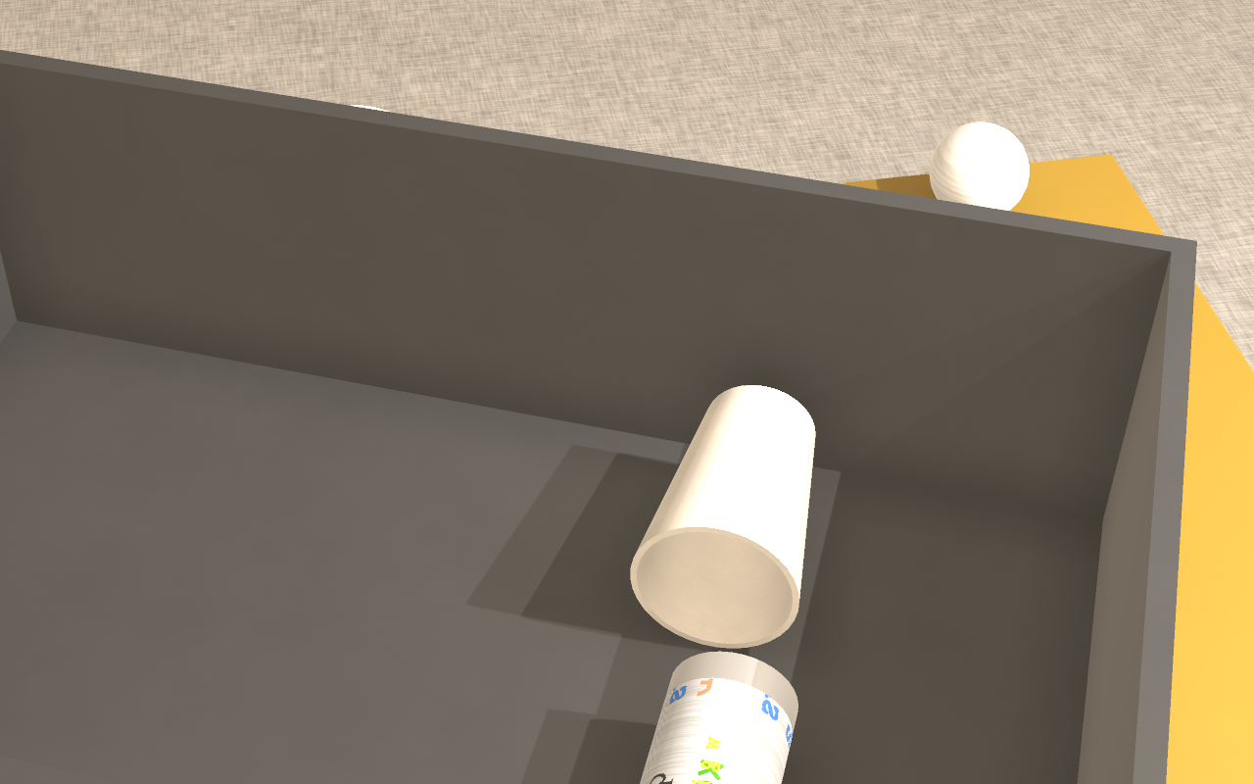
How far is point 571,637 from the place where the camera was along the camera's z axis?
931mm

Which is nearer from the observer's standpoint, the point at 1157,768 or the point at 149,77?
the point at 1157,768

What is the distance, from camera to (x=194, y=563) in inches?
37.83

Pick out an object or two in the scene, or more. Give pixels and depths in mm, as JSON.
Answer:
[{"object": "cup", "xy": [742, 500], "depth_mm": 895}]

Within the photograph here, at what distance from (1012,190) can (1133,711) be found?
0.49 metres

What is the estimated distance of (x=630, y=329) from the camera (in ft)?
3.24

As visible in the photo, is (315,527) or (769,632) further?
(315,527)

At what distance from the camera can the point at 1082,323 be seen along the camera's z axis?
0.92 m

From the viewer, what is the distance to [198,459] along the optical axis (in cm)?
101.3

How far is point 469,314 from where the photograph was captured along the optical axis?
1007mm

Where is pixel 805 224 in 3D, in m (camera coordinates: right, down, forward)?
(0.081, -0.076, 0.921)

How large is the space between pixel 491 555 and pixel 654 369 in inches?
4.85

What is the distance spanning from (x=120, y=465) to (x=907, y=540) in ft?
1.28

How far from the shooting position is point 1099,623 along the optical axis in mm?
907

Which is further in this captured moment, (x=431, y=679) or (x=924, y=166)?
(x=924, y=166)

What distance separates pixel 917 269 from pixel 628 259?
5.39 inches

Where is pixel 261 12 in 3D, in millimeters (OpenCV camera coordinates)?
(-496, -515, 2748)

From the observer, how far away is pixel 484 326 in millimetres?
1010
